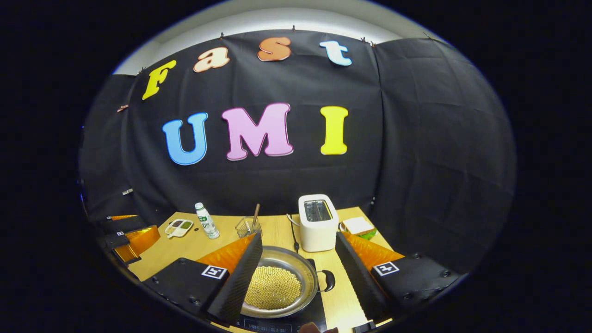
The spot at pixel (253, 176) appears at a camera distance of 81 cm.
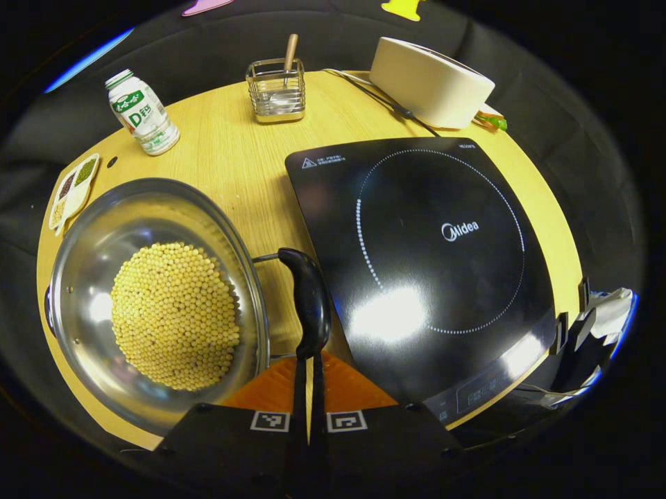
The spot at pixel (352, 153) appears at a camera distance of 20 cm.
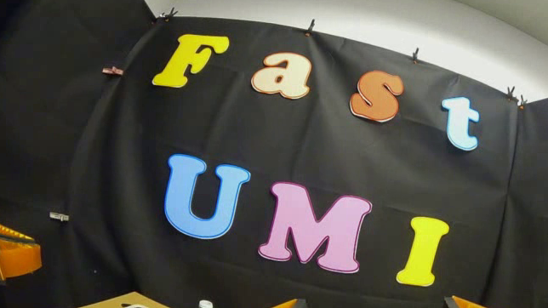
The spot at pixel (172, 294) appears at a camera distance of 93 cm.
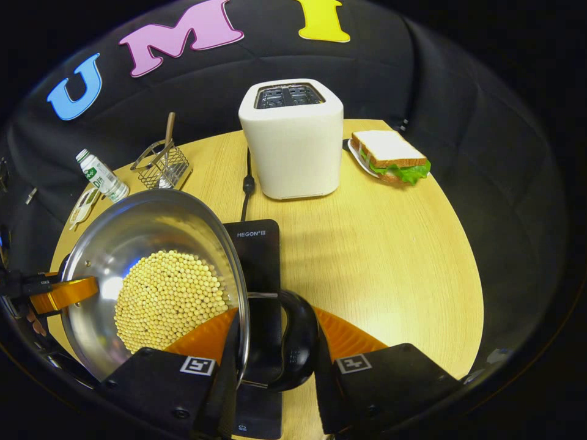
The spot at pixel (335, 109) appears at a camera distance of 18 cm.
